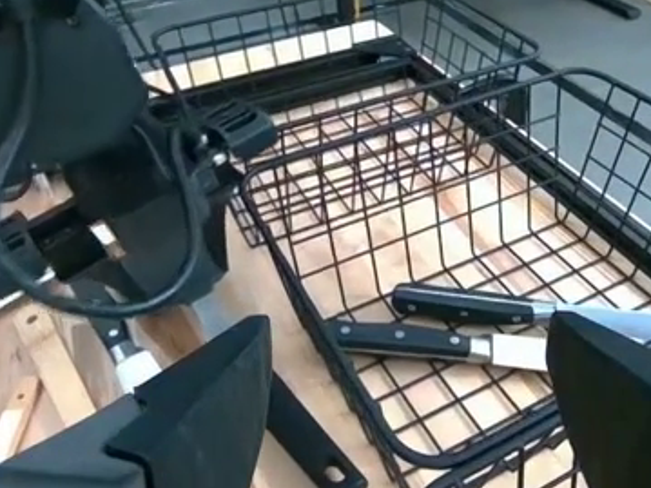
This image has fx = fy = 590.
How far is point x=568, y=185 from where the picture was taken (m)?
Around 0.498 m

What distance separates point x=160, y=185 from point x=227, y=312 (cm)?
Around 17.5 cm

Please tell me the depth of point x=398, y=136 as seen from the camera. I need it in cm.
Around 60.4 cm

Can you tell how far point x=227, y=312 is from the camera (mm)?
Around 446 mm

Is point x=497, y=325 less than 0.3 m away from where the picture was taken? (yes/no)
No

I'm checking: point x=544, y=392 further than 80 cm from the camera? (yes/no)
No

